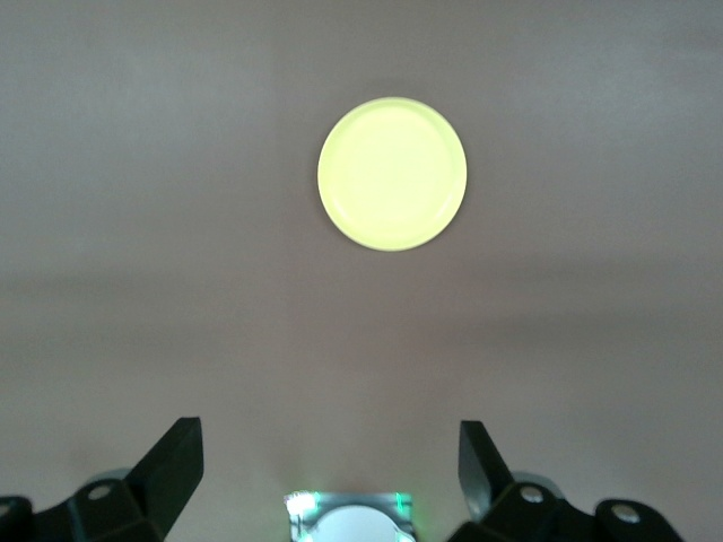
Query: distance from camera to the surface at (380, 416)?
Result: It's 64.1 cm away.
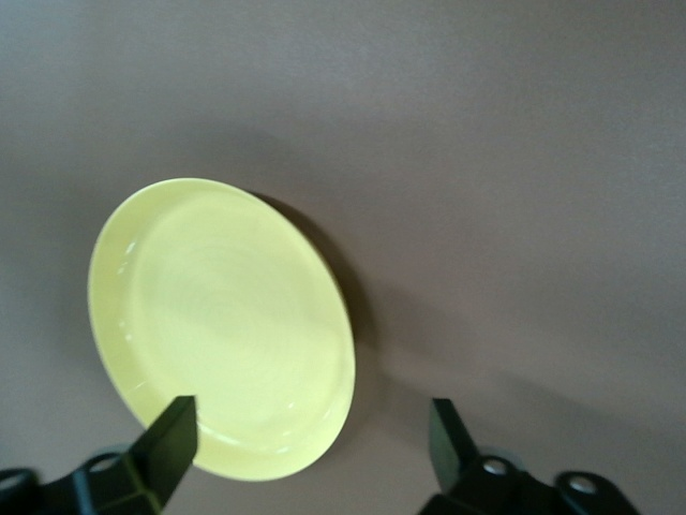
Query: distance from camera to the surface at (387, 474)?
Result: It's 23.3 cm away.
